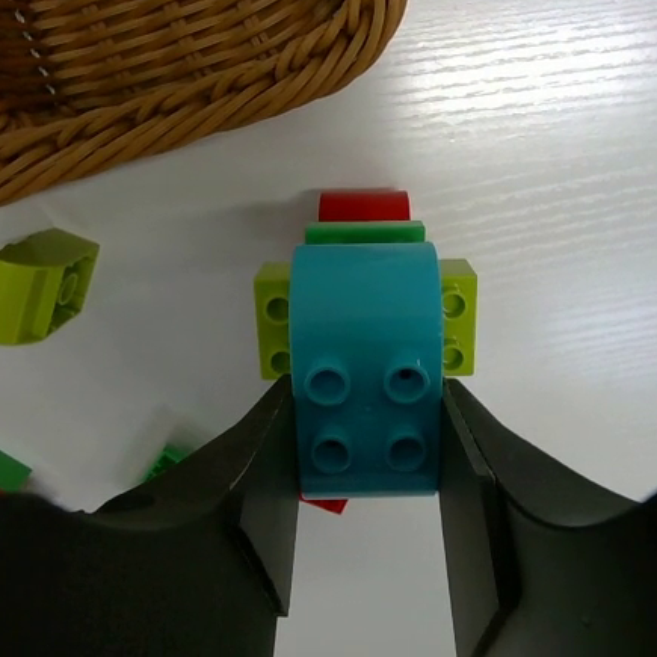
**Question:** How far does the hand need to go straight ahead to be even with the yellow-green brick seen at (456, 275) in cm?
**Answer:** 2.6 cm

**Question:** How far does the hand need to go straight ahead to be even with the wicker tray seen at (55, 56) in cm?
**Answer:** 12.1 cm

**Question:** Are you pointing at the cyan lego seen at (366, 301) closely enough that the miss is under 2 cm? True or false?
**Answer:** false

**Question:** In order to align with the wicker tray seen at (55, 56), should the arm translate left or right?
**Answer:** left

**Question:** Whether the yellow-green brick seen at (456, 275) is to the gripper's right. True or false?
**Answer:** true

